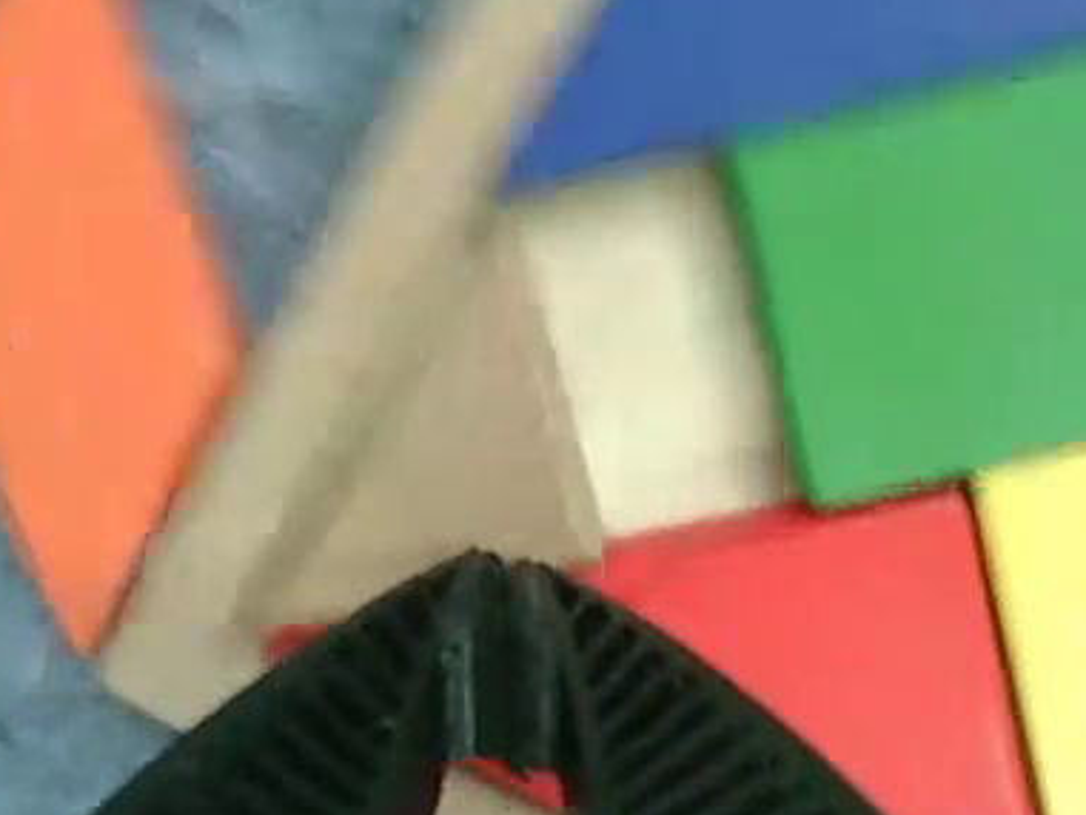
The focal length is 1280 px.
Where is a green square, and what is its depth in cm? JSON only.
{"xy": [959, 243], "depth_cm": 11.2}
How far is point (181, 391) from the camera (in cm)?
12.1
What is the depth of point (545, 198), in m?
0.116
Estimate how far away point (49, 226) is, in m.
0.117
